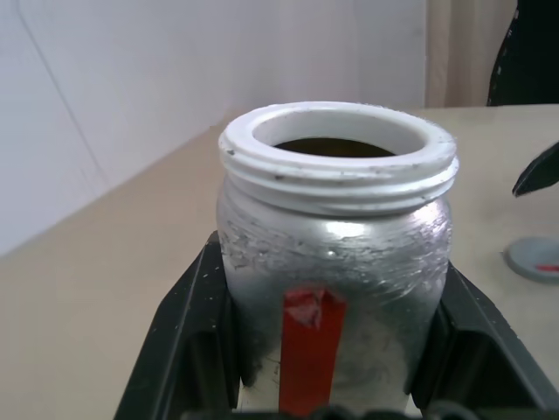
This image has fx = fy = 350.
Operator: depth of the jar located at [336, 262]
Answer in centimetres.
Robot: 5.4
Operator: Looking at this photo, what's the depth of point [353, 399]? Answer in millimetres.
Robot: 64
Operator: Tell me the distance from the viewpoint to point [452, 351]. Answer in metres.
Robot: 0.061
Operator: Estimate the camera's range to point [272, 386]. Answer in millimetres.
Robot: 66
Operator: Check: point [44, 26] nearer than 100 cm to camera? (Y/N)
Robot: Y
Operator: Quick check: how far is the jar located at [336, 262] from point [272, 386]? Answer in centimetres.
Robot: 3.0
